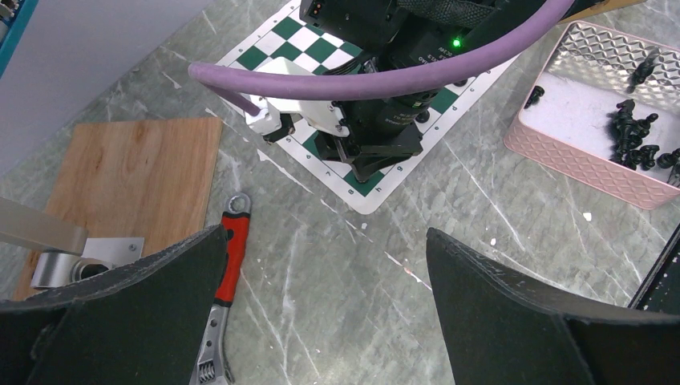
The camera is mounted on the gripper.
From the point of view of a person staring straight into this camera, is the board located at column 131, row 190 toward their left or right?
Right
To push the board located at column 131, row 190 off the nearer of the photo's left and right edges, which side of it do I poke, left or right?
Right
